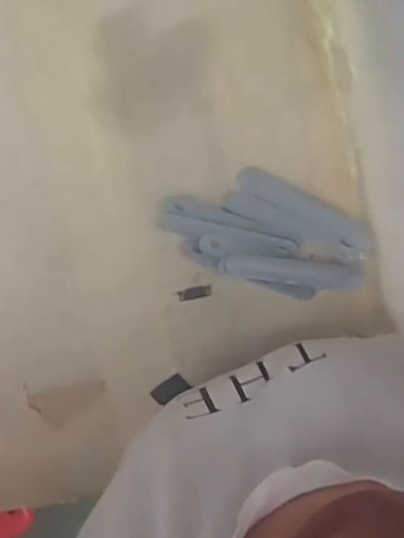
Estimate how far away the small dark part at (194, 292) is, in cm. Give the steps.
Edge pixels: (177, 296), (211, 288)
Physical size: about 2.4 cm
Apparent size = sqrt((211 - 177)^2 + (296 - 288)^2) = 35 px
Focal length: about 620 px
Depth = focal length * physical size / apparent size = 620 * 2.4 / 35 = 42.5 cm
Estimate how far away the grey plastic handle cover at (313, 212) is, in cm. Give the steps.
Edge pixels: (240, 172), (371, 244)
Physical size: about 10.2 cm
Apparent size = sqrt((371 - 240)^2 + (244 - 172)^2) = 149 px
Depth = focal length * physical size / apparent size = 620 * 10.2 / 149 = 42.4 cm
